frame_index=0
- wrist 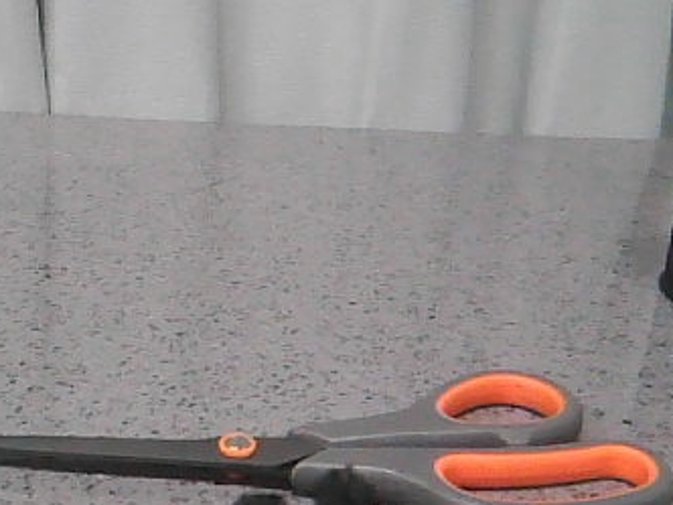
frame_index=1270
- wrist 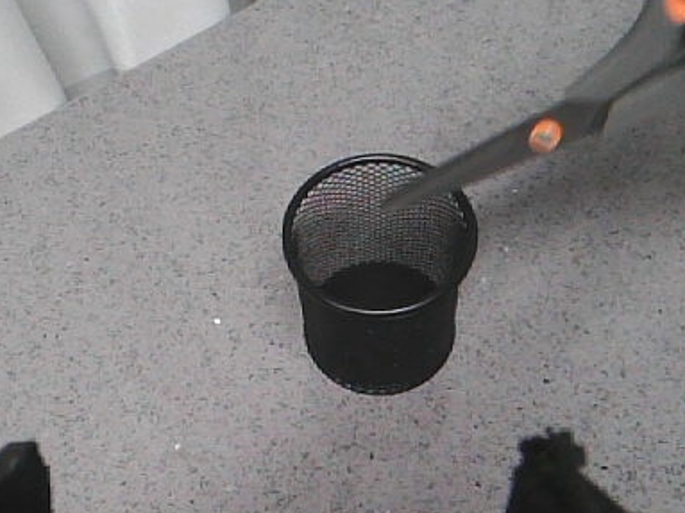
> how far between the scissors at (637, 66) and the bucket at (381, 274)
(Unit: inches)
Roughly 8.4 inches
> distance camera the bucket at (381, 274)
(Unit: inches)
Roughly 19.4 inches
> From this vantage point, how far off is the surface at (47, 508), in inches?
Roughly 4.3 inches
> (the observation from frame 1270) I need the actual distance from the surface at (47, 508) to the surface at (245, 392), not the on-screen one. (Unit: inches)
Roughly 14.2 inches
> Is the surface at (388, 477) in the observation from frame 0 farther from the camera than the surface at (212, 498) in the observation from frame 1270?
Nope
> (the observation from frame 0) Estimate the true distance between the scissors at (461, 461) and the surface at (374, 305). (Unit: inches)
Roughly 4.8 inches
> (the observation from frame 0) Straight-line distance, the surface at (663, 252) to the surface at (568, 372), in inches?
Roughly 5.6 inches
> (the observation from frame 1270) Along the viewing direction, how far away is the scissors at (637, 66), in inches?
Roughly 12.2 inches
